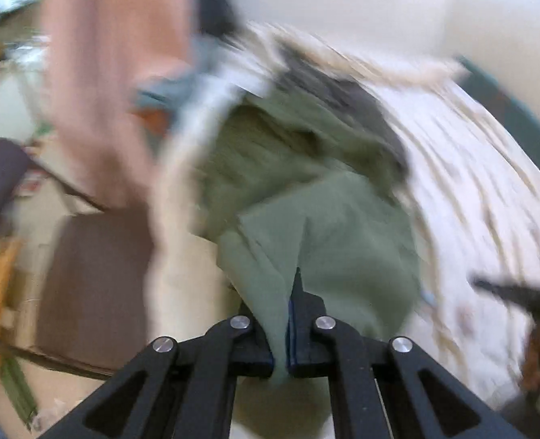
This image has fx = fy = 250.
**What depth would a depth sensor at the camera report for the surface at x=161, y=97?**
Its depth is about 37.3 centimeters.

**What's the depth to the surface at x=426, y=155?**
It's about 57.0 centimeters away.

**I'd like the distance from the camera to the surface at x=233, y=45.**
Depth: 83.7 centimeters.

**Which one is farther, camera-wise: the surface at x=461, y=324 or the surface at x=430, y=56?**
the surface at x=430, y=56

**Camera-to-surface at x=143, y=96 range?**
35.6 centimeters.

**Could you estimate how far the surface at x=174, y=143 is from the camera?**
About 44.1 centimeters.

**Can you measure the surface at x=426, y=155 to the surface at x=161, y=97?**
65.9 centimeters or so.

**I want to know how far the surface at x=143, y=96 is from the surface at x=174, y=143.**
I'd say 11.4 centimeters.

